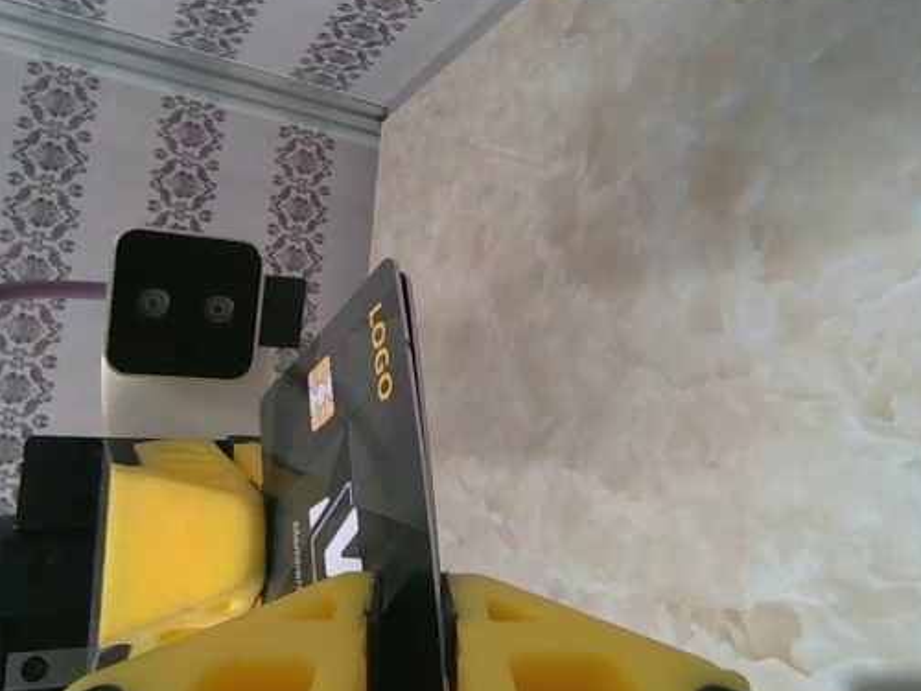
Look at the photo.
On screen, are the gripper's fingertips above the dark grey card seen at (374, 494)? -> No
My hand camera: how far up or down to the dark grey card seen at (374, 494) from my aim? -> Up: 0.4 inches
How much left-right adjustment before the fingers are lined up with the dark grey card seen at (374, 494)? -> Left: 0.2 inches
